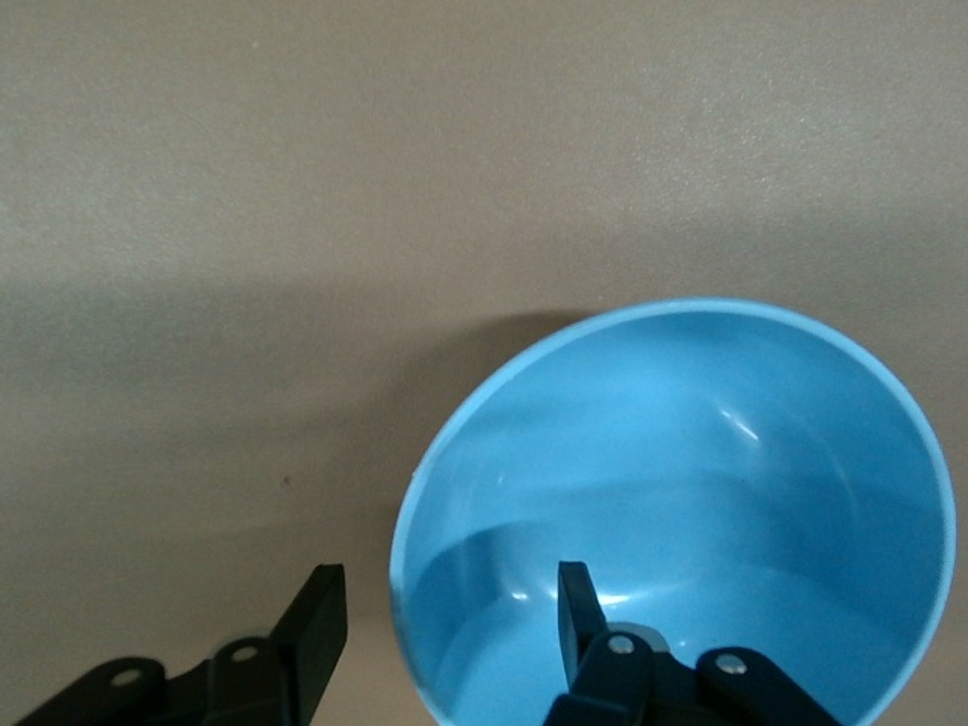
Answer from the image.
1. For alignment with the blue bowl at (681,501), is a rightward move of the end effector required? Format: JSON
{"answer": true}
2. How far ahead of the fingertips, in the direction they point, is the blue bowl at (681,501), in m? Format: JSON
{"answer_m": 0.021}
